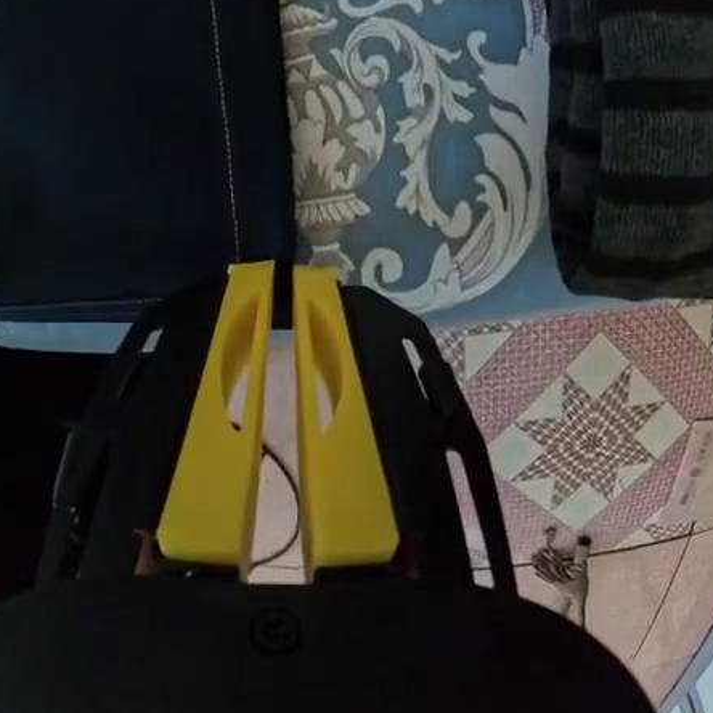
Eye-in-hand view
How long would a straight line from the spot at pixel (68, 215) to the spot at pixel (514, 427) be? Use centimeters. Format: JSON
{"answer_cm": 83.2}
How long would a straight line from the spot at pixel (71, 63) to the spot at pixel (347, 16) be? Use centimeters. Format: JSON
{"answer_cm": 15.3}
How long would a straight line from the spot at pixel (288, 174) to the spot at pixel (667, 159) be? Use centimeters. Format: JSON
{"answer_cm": 14.9}
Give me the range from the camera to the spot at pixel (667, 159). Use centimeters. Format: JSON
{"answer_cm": 10.7}
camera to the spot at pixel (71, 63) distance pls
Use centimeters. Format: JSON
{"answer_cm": 17.5}
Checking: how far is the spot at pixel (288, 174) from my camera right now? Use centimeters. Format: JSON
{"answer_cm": 18.8}
